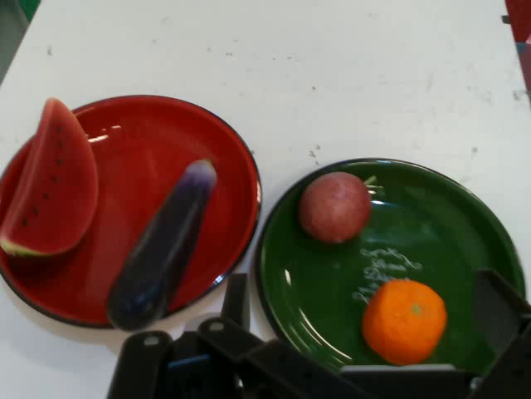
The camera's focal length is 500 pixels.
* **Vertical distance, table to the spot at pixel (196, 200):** 44 millimeters
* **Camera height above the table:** 423 millimeters
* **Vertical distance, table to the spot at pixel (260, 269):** 26 millimeters
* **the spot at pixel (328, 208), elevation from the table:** 51 millimeters
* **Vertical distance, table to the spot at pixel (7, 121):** 0 millimeters
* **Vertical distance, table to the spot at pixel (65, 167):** 55 millimeters
